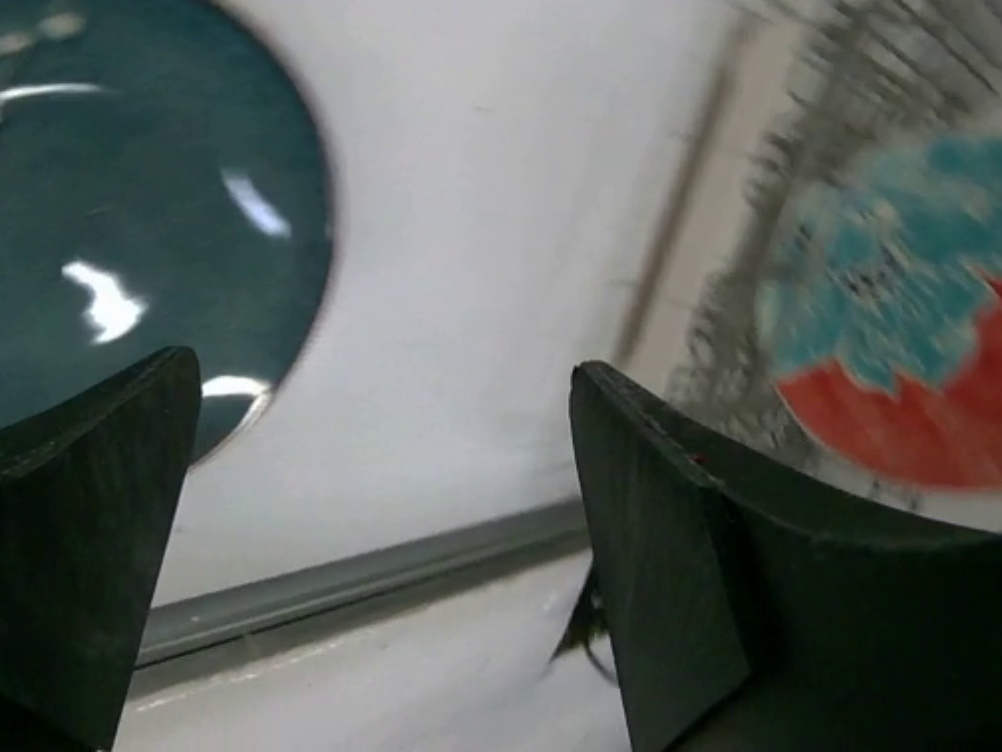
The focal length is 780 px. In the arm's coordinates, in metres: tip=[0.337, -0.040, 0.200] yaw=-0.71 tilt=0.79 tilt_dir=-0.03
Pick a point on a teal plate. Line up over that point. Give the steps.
Teal plate: pixel (50, 174)
Going straight down, the gripper lands at: (87, 166)
Error right in the image ~ -0.012 m
Error up in the image ~ -0.001 m
Image right, in the arm's axes = (cos(yaw), sin(yaw)) = (cos(-0.71), sin(-0.71)) = (0.758, -0.652)
Image up, in the arm's axes = (-sin(yaw), cos(yaw)) = (0.652, 0.758)
Move = error right * image right + error up * image up = -0.012 * (0.758, -0.652) + (-0.001) * (0.652, 0.758) = (-0.010, 0.007) m
Goal = tip + move = (0.337, -0.040) + (-0.010, 0.007) = (0.327, -0.033) m
Length of the move = sqrt((-0.010)**2 + 0.007**2) = 0.012 m
Lined up before moving (within 0.02 m)? 0.012 < 0.02, so yes
